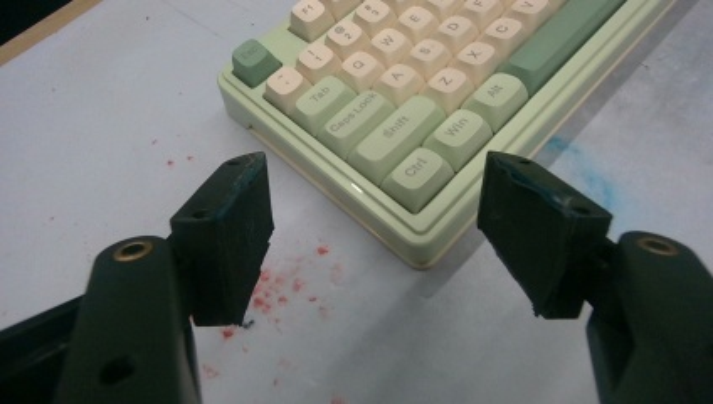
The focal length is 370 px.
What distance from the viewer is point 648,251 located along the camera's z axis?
7.1cm

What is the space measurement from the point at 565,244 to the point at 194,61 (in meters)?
0.255

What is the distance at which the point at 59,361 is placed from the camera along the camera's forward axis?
62 mm

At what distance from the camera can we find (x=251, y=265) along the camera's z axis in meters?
0.092

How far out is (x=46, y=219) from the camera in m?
0.202

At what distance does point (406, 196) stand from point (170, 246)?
80mm

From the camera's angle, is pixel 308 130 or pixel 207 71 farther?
pixel 207 71

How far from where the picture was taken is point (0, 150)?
243 millimetres

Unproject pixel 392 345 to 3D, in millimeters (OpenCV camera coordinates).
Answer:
(13, 52, 132)

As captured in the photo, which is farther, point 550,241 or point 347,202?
point 347,202

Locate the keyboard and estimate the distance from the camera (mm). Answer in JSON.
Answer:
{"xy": [396, 93], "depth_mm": 153}

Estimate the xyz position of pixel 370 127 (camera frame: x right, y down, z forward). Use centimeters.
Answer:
(0.6, -3.1, 14.9)

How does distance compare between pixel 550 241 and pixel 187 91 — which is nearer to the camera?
pixel 550 241

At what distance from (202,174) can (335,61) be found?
92mm

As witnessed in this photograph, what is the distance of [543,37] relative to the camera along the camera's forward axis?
15.3cm

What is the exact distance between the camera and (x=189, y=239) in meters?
0.075

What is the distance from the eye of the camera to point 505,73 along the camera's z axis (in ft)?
0.497

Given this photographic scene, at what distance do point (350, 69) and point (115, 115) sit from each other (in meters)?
0.172
